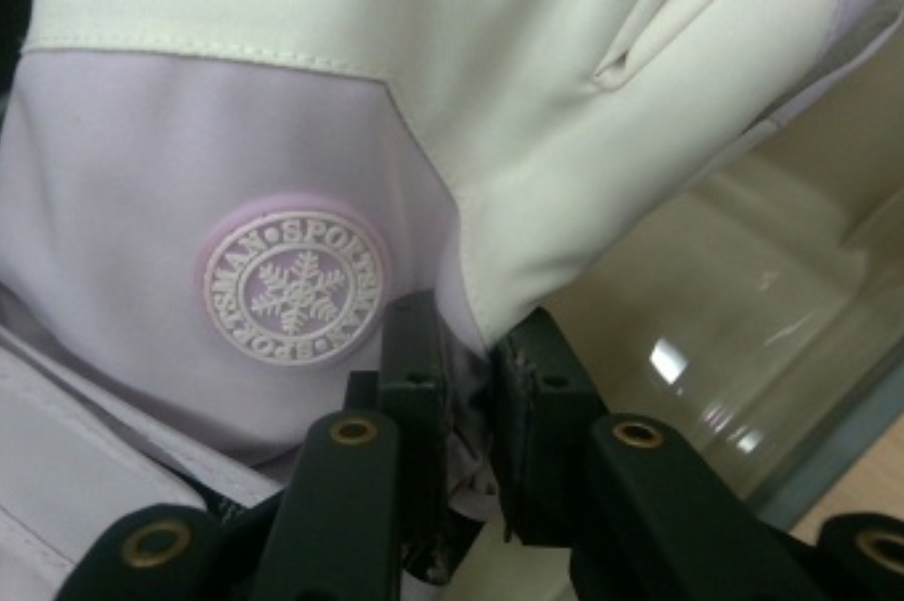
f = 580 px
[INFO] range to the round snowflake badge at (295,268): 9.1 centimetres
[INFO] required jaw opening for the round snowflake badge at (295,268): 2.8 centimetres
